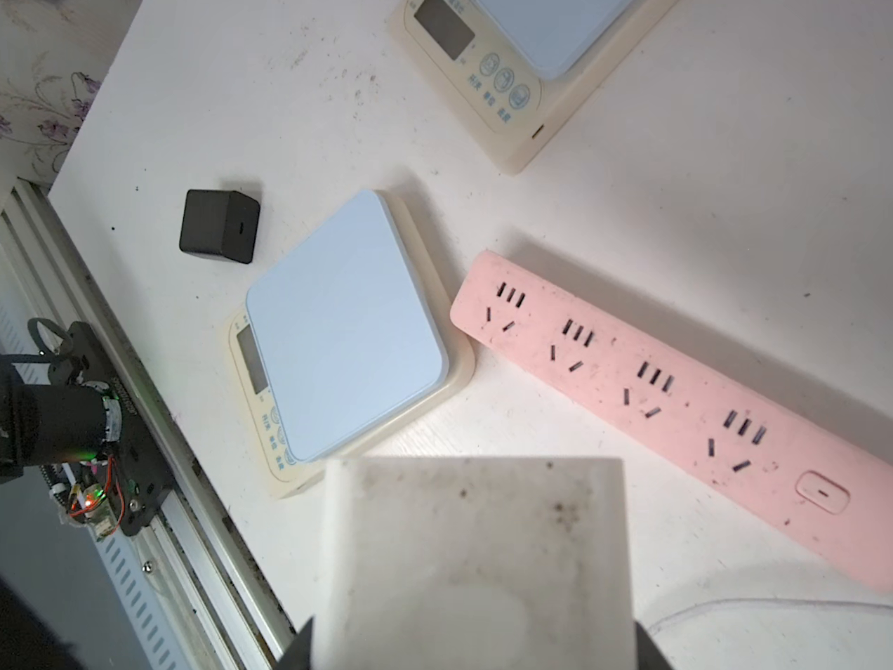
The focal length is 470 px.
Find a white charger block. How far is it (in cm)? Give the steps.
Location: (473, 601)
Opposite edges: (314, 629), (634, 629)
Size in the image = 634 - 314 = 320 px
Physical size ~ 5.0 cm
Distance = focal length * physical size / size in the image = 470 * 5.0 / 320 = 7.3 cm
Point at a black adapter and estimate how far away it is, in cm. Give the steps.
Location: (219, 227)
Opposite edges: (183, 218), (257, 230)
Size in the image = sqrt((257 - 183)**2 + (230 - 218)**2) = 75 px
Physical size ~ 5.7 cm
Distance = focal length * physical size / size in the image = 470 * 5.7 / 75 = 35.7 cm
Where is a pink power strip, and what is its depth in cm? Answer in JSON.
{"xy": [691, 395], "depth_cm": 21.7}
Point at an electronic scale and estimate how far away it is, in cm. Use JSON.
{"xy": [341, 331], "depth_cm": 29.3}
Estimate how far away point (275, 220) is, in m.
0.367
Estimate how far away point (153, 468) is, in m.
0.395
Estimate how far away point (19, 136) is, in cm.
50.6
